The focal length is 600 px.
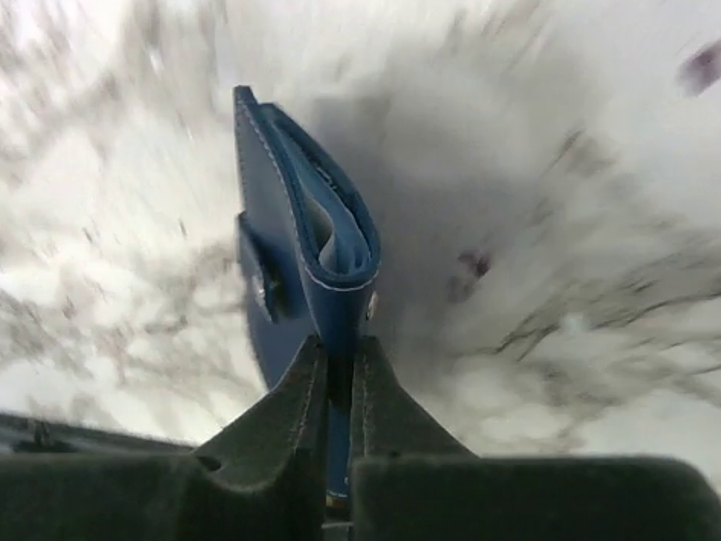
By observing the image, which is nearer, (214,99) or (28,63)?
(214,99)

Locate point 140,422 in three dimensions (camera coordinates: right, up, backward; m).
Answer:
(-0.116, -0.080, -0.316)

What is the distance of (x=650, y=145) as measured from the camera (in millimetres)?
145

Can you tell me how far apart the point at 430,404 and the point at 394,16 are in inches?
5.09

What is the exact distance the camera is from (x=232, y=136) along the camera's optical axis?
0.208 meters

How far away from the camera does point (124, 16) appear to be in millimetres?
209

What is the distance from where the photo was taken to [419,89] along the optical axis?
168 millimetres

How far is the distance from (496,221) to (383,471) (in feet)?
0.471

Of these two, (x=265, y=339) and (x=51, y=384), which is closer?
(x=265, y=339)

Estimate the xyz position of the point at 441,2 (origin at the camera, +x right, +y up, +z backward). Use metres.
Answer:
(0.021, 0.070, -0.156)

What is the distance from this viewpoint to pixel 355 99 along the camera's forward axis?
0.589ft

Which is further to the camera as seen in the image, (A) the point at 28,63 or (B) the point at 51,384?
(B) the point at 51,384

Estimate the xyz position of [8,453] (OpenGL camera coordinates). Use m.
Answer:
(-0.247, -0.128, -0.420)

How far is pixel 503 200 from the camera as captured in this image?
170mm

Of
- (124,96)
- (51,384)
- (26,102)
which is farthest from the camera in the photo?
(51,384)

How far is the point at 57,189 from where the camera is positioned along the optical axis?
10.58 inches

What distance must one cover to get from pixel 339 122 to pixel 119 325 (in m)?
0.166

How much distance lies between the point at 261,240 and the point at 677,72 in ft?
0.365

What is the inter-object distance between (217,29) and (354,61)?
0.051 metres

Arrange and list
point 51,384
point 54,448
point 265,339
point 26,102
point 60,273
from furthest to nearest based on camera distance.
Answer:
point 54,448
point 51,384
point 60,273
point 26,102
point 265,339

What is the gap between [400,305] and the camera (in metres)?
0.202

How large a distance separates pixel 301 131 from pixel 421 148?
4.7cm

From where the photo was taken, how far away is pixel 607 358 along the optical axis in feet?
0.570
